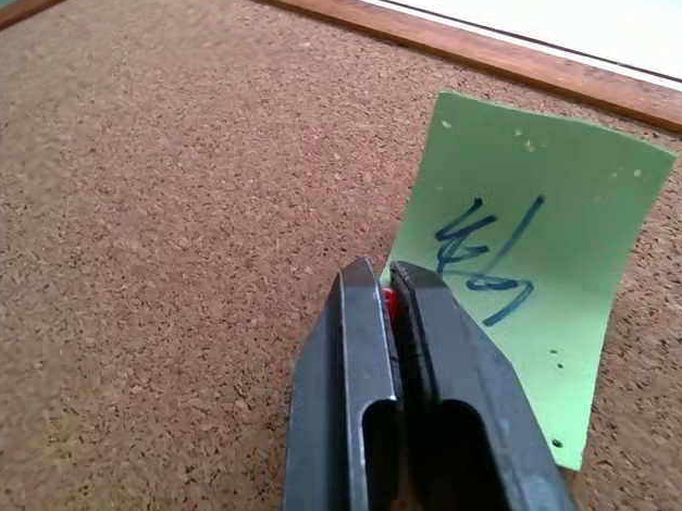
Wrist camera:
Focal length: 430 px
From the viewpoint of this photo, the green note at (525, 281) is 102 millimetres away.
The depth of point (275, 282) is 107 millimetres.
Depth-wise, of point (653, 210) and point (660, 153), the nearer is point (660, 153).
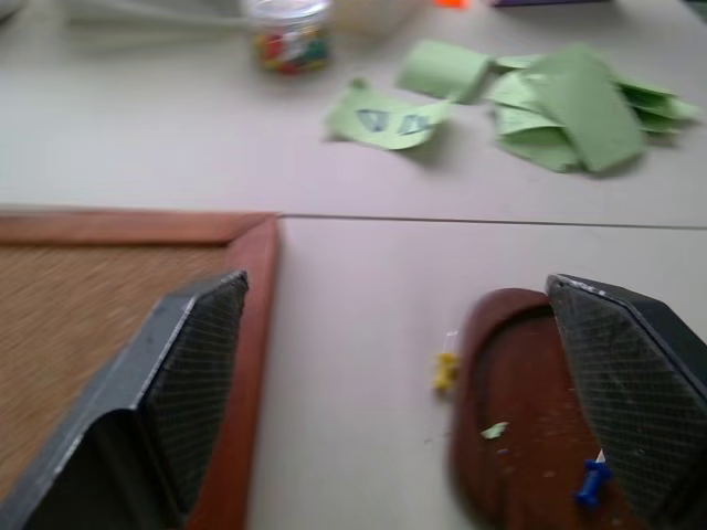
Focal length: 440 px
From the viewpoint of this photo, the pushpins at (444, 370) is 166 millimetres away.
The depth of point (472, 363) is 159 millimetres.
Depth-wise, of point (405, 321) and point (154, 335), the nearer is point (154, 335).
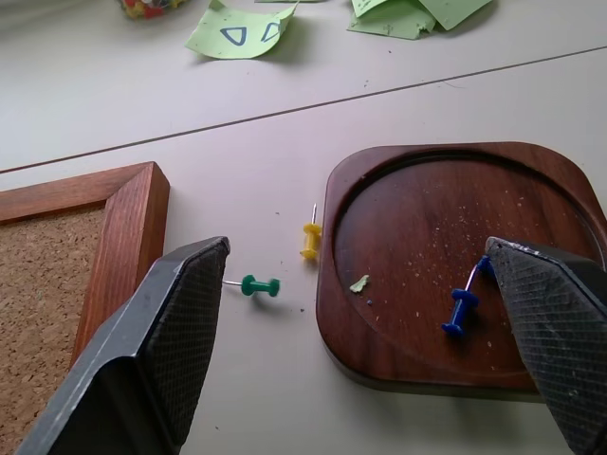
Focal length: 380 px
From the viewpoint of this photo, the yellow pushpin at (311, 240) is 143 millimetres away.
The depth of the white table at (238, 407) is 115 millimetres.
